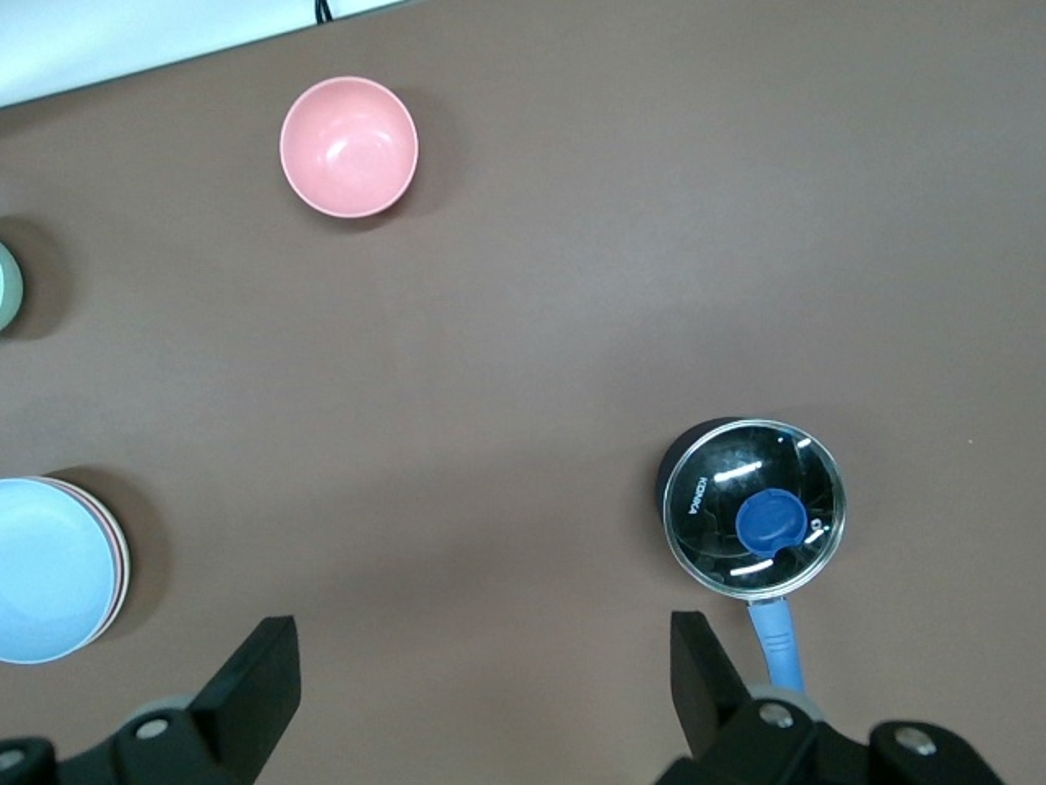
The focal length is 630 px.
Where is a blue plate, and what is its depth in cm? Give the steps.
Pixel: (49, 569)
Edge pixels: (65, 483), (65, 654)
Apparent span = 654 - 483 = 171 px
True span ≈ 18.0 cm
Distance = focal length · true span / apparent span = 630 · 18.0 / 171 = 66.3 cm
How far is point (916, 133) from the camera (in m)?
0.638
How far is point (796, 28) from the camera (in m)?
0.636
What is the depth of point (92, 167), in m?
0.674
